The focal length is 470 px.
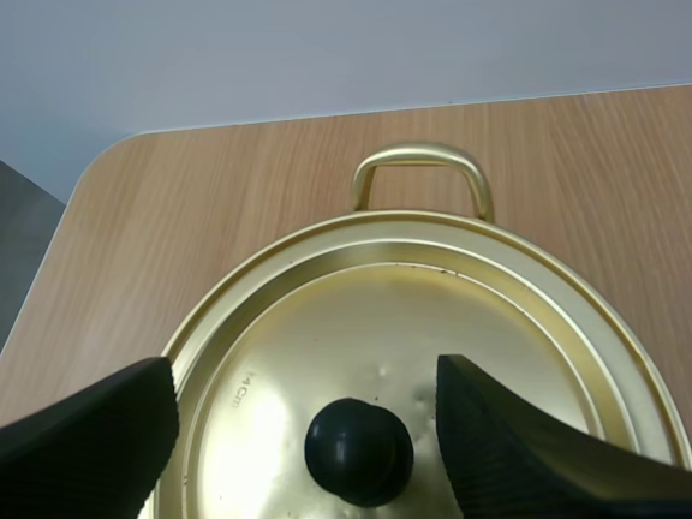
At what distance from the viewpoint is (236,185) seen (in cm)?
30.7

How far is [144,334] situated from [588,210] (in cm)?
25.3

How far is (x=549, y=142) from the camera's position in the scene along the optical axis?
0.863 feet

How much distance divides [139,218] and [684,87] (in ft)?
1.12

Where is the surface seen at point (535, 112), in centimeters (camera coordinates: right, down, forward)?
(11.3, -8.8, 27.5)

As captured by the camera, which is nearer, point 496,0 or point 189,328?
point 189,328

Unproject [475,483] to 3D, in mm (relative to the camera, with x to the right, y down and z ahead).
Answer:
(24, 42, 87)

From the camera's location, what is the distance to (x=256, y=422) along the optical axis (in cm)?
15.5

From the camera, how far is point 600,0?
22.1cm

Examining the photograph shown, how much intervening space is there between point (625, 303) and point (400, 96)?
0.573ft

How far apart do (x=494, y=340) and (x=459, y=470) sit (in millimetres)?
63

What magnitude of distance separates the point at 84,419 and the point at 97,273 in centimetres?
25.1

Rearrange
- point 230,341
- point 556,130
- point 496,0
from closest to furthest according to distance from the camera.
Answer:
1. point 230,341
2. point 496,0
3. point 556,130

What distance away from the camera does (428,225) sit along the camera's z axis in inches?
6.69

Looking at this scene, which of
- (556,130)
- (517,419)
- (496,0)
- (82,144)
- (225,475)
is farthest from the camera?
(82,144)

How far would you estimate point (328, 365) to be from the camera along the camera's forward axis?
6.20 inches

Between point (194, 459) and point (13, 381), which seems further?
point (13, 381)

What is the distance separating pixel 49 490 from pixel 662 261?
24.7 cm

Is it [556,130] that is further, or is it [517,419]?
[556,130]

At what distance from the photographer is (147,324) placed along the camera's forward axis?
27.4 cm

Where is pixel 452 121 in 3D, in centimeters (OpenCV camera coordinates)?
(6.6, -8.5, 28.7)

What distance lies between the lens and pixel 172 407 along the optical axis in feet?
0.37

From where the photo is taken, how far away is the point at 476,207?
0.548 ft
